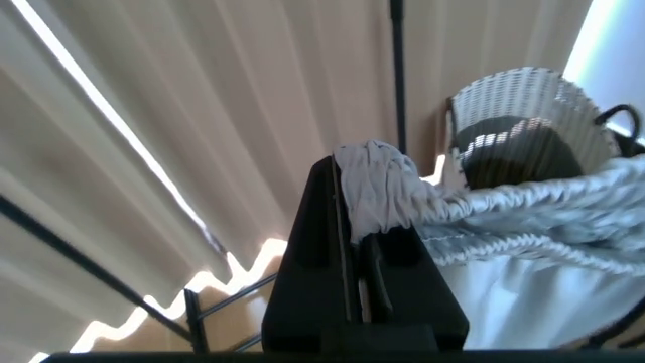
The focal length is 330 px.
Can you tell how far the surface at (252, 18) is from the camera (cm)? Approx. 66.7 centimeters
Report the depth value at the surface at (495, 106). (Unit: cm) Approx. 93.1 centimeters
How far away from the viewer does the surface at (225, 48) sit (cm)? Approx. 68.8 centimeters
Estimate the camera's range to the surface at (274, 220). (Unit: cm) Approx. 108.1 centimeters
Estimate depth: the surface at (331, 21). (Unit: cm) Approx. 74.2 centimeters
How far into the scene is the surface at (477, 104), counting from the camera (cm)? Approx. 90.3 centimeters
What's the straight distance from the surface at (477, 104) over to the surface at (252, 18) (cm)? Approx. 62.9 centimeters
